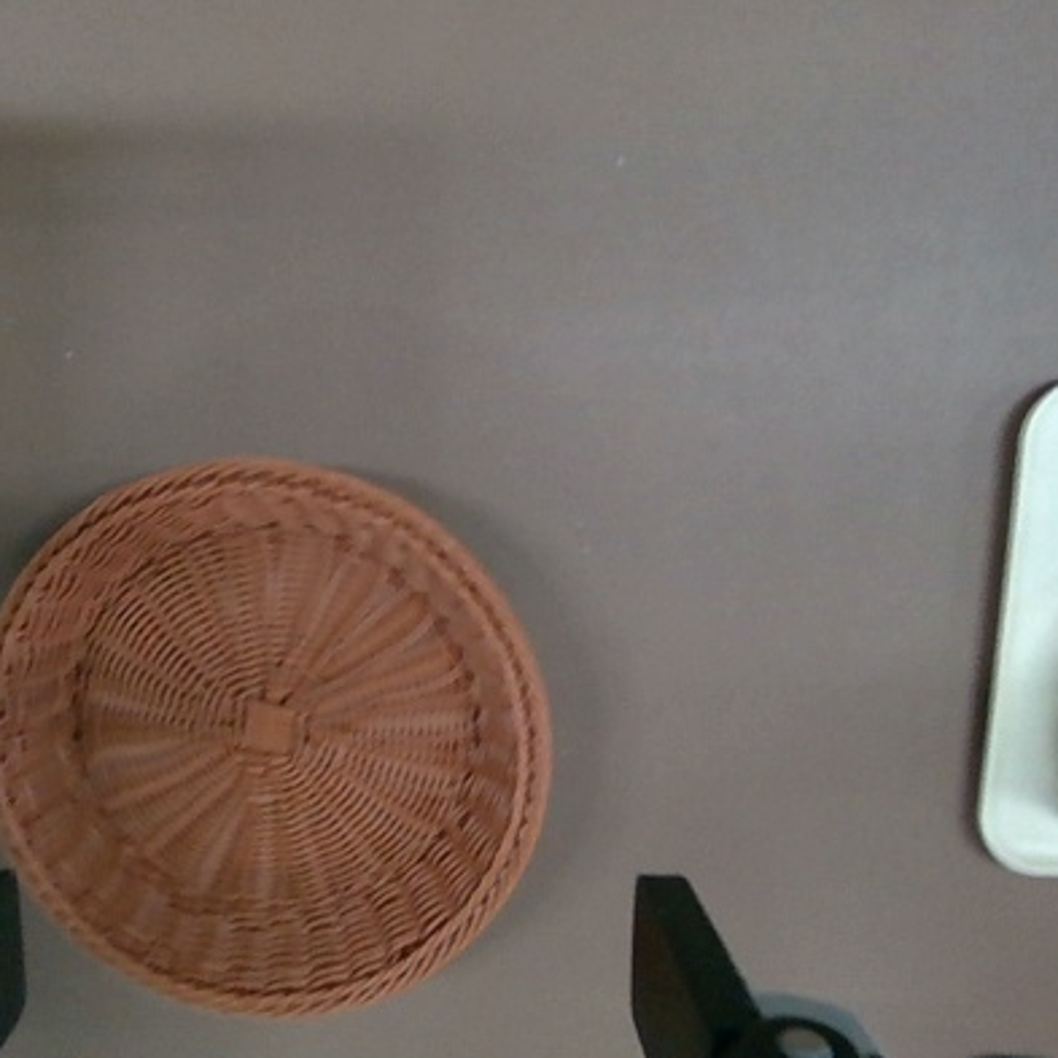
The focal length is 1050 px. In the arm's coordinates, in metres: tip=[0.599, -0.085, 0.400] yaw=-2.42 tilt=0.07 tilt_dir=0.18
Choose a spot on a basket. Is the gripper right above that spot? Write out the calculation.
Basket: pixel (259, 730)
Spot straight below the gripper: (430, 569)
Error right in the image ≈ -0.094 m
Error up in the image ≈ -0.093 m
Image right, in the arm's axes = (cos(yaw), sin(yaw)) = (cos(-2.42), sin(-2.42)) = (-0.751, -0.661)
Image up, in the arm's axes = (-sin(yaw), cos(yaw)) = (0.661, -0.751)
Move = error right × image right + error up × image up = -0.094 × (-0.751, -0.661) + (-0.093) × (0.661, -0.751) = (0.009, 0.132) m
Goal = tip + move = (0.599, -0.085) + (0.009, 0.132) = (0.608, 0.047) m
Distance to move = √(0.009² + 0.132²) = 0.132 m
Lined up (within 0.02 m)? 0.132 ≥ 0.02, so no
